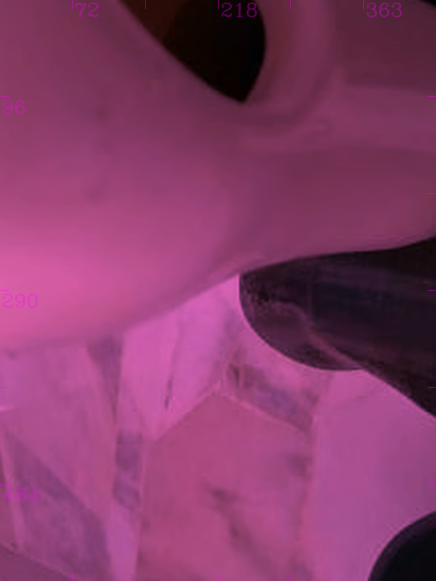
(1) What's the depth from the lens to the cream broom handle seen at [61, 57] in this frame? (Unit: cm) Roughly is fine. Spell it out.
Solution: Six centimetres.
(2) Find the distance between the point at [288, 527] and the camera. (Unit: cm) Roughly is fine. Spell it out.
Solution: One hundred twelve centimetres.
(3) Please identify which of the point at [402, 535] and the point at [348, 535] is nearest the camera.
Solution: The point at [402, 535].
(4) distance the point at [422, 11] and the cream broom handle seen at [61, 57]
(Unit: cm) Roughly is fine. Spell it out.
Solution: Three centimetres.
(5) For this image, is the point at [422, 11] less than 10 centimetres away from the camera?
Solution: Yes.
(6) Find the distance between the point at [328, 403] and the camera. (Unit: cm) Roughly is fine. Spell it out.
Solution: One hundred three centimetres.
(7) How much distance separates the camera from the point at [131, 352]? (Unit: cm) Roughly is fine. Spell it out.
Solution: One hundred thirty centimetres.
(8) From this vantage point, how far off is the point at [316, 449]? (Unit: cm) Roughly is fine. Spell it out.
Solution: One hundred five centimetres.
